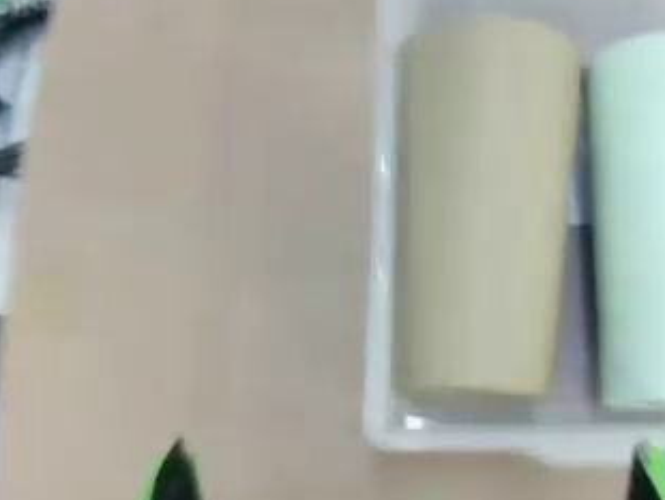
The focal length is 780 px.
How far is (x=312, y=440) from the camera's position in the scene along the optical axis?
0.352 m

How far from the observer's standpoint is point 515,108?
0.305 meters

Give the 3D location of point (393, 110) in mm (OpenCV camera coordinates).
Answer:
(27, -63, 346)

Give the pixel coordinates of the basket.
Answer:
(601, 432)

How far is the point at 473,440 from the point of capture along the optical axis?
13.01 inches

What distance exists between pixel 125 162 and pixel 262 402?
14.8cm

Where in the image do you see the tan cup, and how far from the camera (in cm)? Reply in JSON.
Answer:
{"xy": [483, 207], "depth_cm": 29.8}

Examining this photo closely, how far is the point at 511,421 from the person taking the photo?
0.348m

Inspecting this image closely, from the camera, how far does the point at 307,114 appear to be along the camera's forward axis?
407 millimetres

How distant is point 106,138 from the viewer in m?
0.412

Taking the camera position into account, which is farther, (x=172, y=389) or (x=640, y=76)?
(x=172, y=389)

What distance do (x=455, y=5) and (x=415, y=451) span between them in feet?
0.801

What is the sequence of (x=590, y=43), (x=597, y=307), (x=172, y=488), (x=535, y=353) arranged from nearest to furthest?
(x=172, y=488), (x=535, y=353), (x=597, y=307), (x=590, y=43)

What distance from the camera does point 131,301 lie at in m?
0.381

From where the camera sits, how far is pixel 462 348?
0.951ft

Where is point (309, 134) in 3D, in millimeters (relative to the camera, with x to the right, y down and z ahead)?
(-12, -60, 403)

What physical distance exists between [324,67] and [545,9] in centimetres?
13.0

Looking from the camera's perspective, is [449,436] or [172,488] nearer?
[172,488]

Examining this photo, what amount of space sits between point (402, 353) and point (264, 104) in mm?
170
